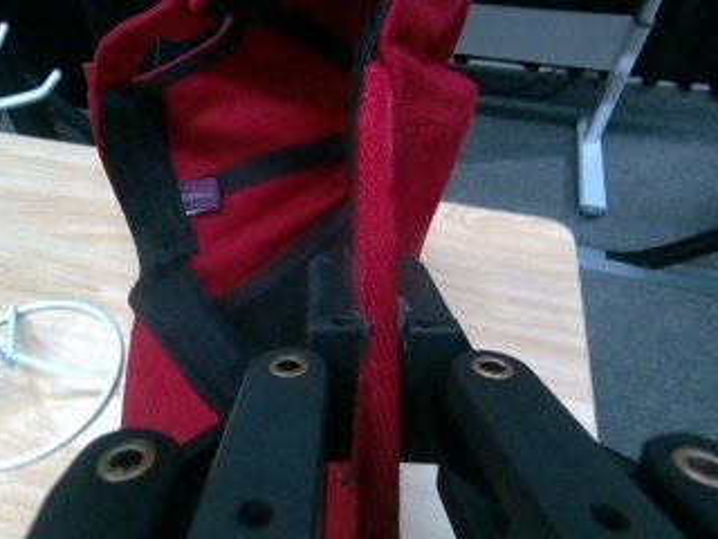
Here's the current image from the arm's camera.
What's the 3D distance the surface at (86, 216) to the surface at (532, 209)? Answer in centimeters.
About 123.5 cm, straight-line.
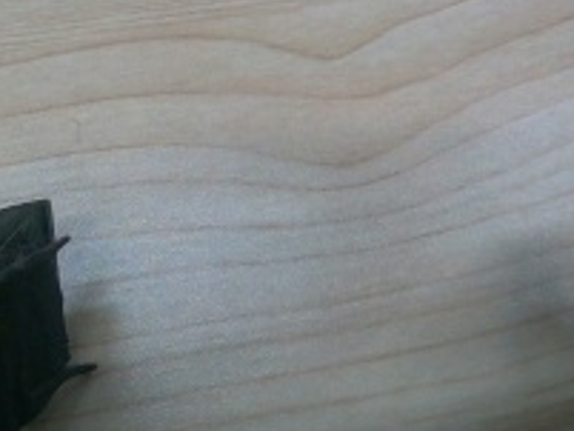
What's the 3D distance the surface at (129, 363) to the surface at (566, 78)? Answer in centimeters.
About 9.9 cm, straight-line.
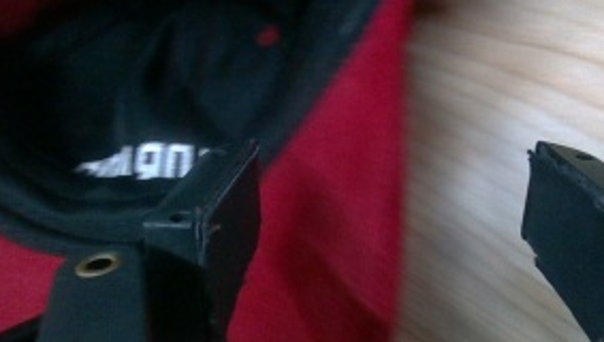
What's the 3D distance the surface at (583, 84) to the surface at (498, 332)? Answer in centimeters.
About 9.0 cm, straight-line.
